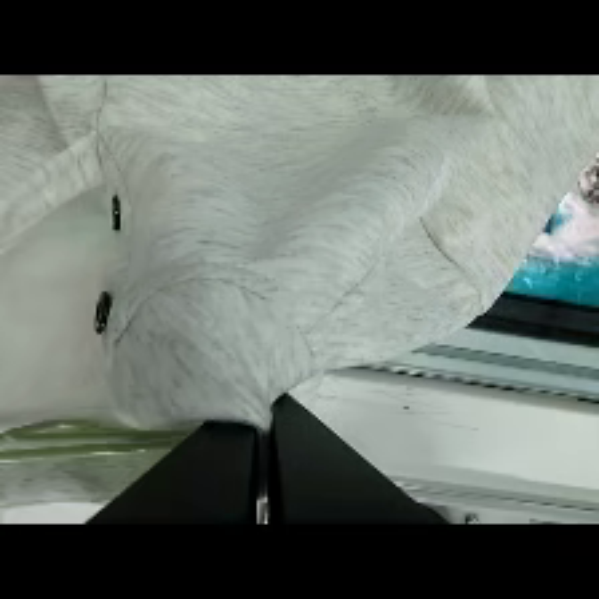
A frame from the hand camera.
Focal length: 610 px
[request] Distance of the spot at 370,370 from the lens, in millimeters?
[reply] Around 397 millimeters.
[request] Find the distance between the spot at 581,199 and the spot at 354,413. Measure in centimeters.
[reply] Around 18.7 centimeters.
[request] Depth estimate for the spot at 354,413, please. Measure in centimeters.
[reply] Around 41.0 centimeters.
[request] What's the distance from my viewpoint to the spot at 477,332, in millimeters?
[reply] Around 389 millimeters.
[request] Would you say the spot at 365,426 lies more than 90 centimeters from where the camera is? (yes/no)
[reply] No.
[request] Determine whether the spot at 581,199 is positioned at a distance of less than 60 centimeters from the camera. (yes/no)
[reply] Yes.
